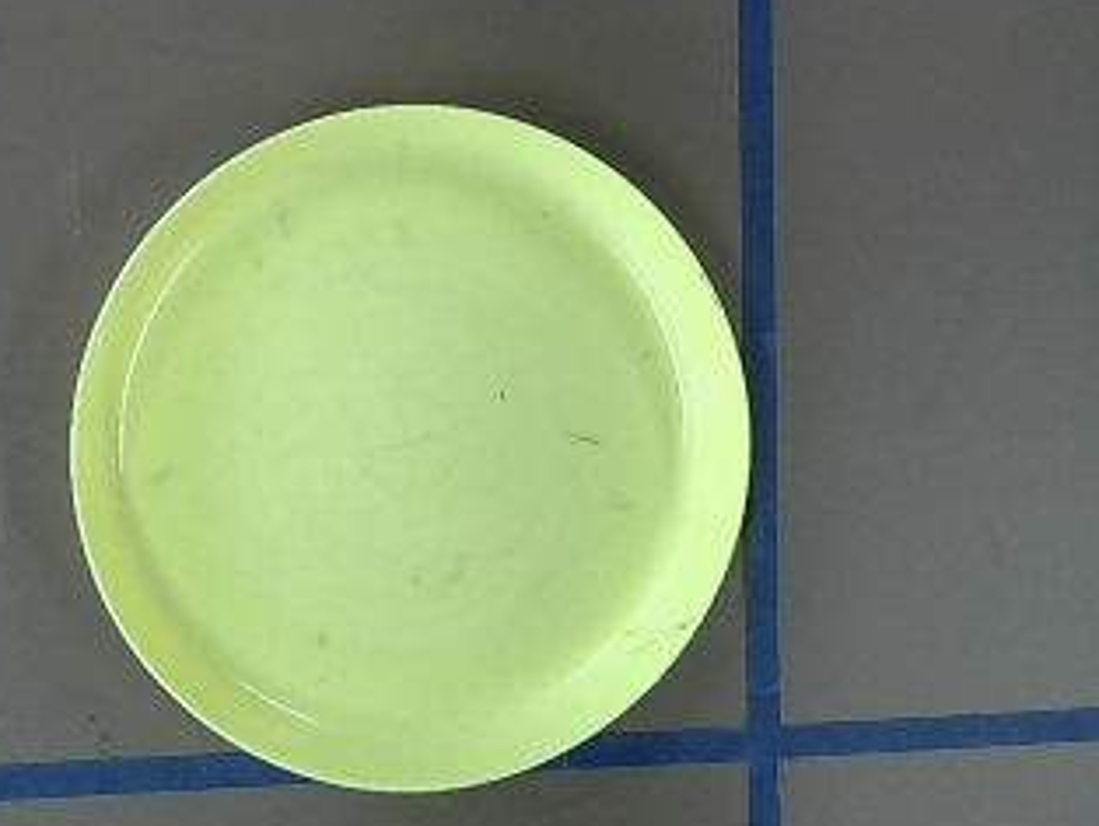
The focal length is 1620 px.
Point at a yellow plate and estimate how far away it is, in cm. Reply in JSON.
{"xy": [411, 432], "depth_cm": 45.0}
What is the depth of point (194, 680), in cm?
43.8
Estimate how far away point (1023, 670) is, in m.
0.480
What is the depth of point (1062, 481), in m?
0.479
